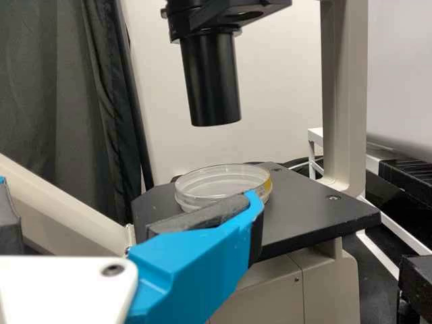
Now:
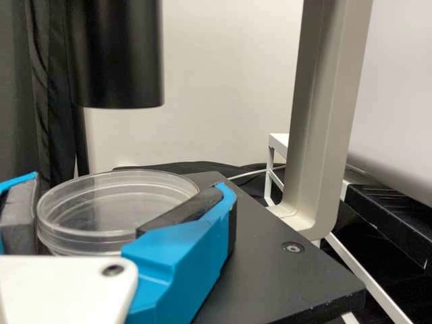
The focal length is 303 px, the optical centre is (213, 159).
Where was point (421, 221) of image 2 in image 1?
out of view
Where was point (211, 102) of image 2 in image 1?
[251, 109]
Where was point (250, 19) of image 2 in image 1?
[277, 30]
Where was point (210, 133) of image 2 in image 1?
[253, 137]
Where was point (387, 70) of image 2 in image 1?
[397, 65]
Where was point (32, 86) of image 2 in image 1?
[101, 117]
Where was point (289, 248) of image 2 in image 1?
[330, 198]
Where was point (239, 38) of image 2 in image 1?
[270, 48]
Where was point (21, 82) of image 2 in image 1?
[94, 115]
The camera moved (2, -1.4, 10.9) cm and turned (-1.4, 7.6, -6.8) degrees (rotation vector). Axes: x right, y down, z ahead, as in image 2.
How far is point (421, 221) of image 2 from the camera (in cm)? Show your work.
Match in image 1: out of view, so can't triangulate
Estimated depth ≈ 27.5 cm
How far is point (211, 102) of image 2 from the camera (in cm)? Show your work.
Match in image 1: (251, 109)
Lens distortion: small
Without the rotation = (251, 109) rotated by (1.4, -7.6, 6.8) degrees = (217, 104)
Disparity in x = 217 - 211 = 6 px, too small to triangulate
Estimated depth ≈ 95.6 cm
